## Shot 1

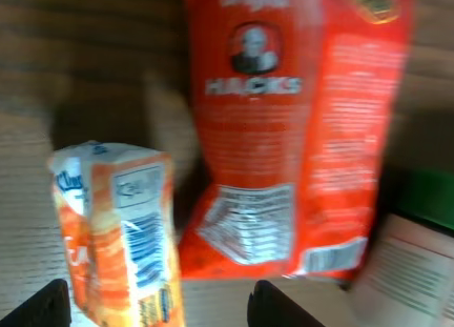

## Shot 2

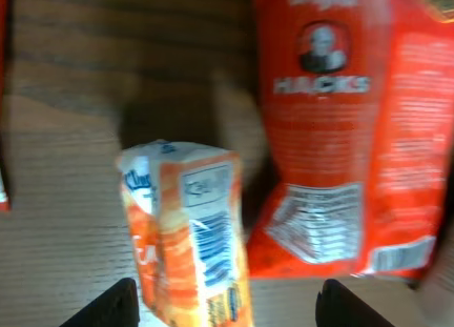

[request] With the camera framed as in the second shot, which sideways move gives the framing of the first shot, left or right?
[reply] Right.
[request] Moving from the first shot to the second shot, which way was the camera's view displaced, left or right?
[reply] Left.
